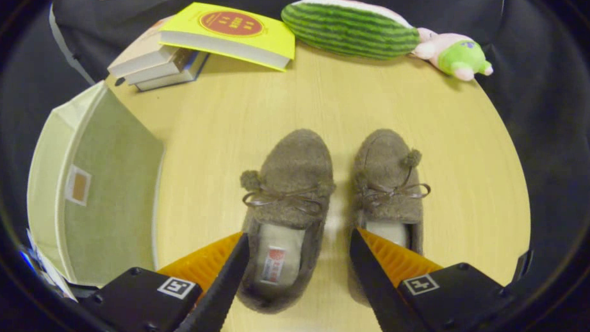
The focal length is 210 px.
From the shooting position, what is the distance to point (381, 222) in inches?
6.63

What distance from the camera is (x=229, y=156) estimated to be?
0.283 m

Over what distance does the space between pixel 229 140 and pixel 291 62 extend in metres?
0.233

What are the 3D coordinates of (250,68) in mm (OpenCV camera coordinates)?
(-93, -228, 372)

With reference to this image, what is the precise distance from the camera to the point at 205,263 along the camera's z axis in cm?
10.0

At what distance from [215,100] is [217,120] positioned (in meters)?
0.054

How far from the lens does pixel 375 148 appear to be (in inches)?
8.46

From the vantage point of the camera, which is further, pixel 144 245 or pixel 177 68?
pixel 177 68

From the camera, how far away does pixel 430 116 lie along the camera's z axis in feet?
1.002

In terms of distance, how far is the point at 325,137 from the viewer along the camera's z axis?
0.293 m

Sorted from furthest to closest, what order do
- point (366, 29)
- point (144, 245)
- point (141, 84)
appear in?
point (141, 84), point (366, 29), point (144, 245)

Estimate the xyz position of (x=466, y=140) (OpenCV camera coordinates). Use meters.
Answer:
(0.318, -0.047, 0.281)

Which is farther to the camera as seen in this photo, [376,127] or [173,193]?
[376,127]

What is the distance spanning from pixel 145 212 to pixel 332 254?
0.256m

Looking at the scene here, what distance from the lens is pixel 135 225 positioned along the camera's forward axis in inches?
7.76

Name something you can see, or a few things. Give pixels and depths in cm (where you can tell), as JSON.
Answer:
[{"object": "round wooden table", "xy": [328, 104], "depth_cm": 32.1}, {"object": "watermelon plush", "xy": [351, 27], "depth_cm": 28.0}, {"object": "pale green fabric storage box", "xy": [95, 201]}, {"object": "yellow book", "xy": [229, 34], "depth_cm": 28.0}, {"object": "small pink-and-green plush toy", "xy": [453, 56], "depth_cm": 26.3}]

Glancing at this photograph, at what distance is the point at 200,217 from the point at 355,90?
342mm

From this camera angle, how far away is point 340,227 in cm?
23.7
